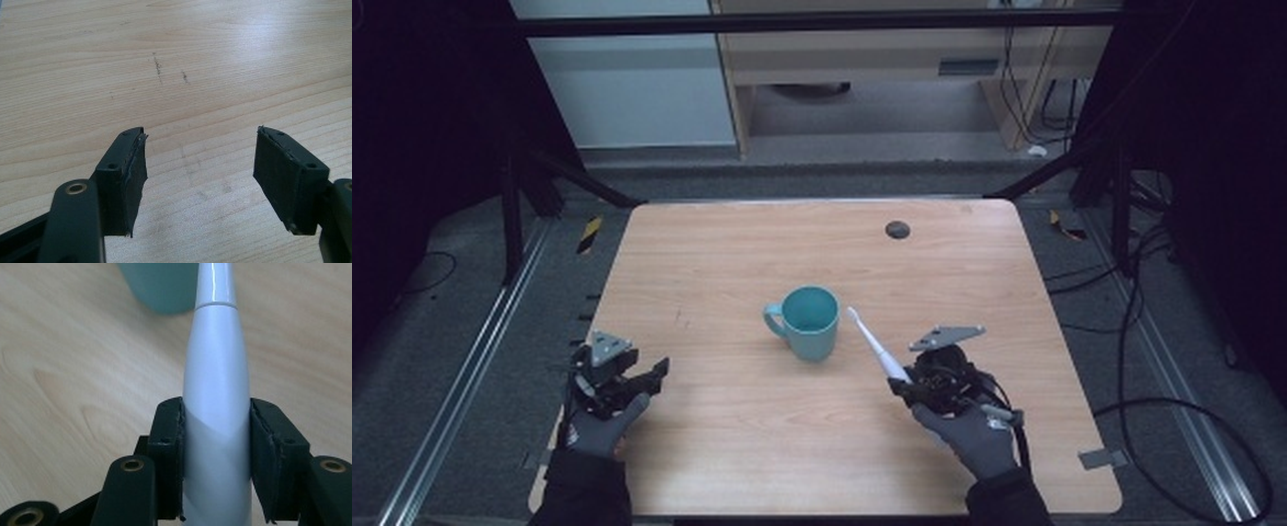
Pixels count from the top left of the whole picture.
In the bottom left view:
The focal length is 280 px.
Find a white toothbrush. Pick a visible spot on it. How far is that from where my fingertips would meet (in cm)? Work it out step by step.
Where the fingertips would meet: pixel (213, 419), depth ≈ 11.2 cm
White toothbrush: pixel (214, 442), depth ≈ 8.9 cm
Ahead = object depth - fingertip depth = 8.9 - 11.2 = -2.3 cm
Right of the fingertips ≈ -0.1 cm
Down from the fingertips ≈ 0.6 cm
Total distance = √(ahead² + right² + down²) = √((-2.3)² + (-0.1)² + 0.6²) = 2.4 cm
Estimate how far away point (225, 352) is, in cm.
9.4
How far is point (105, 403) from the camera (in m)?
0.201
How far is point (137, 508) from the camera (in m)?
0.056
